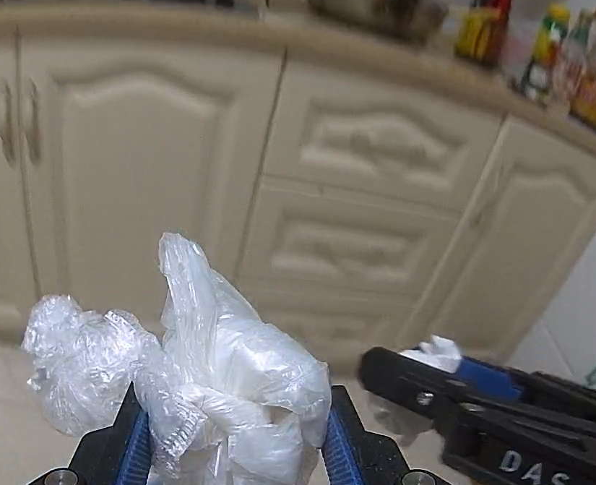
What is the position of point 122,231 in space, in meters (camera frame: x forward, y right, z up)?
(0.805, -0.318, 0.023)

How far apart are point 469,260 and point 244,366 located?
927 mm

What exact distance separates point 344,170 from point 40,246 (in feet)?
1.923

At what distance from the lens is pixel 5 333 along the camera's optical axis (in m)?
0.929

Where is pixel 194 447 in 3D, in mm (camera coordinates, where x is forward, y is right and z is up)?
(97, -23, -47)

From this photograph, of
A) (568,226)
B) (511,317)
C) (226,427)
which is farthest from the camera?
(511,317)

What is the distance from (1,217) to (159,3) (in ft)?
1.619

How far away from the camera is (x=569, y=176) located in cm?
84.3

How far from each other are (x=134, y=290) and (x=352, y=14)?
704 mm

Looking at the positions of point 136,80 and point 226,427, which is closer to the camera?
point 226,427

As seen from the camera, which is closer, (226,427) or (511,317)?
(226,427)

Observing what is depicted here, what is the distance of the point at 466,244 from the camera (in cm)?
92.1

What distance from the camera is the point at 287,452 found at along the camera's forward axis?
9.8 cm

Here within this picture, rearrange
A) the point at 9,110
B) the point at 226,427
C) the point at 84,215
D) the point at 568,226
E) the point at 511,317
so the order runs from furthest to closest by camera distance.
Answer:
the point at 511,317
the point at 568,226
the point at 84,215
the point at 9,110
the point at 226,427

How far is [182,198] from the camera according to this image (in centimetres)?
77.9

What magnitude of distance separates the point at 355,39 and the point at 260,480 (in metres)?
0.659

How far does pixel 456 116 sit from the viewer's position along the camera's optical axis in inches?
29.17

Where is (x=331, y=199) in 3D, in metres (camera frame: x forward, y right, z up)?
(0.820, 0.060, 0.075)

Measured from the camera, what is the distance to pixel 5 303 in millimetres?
876

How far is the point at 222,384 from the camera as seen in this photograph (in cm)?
10.7

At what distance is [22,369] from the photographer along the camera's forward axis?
87.4 centimetres

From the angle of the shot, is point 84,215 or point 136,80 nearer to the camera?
point 136,80

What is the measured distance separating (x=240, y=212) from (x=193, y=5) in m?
0.367
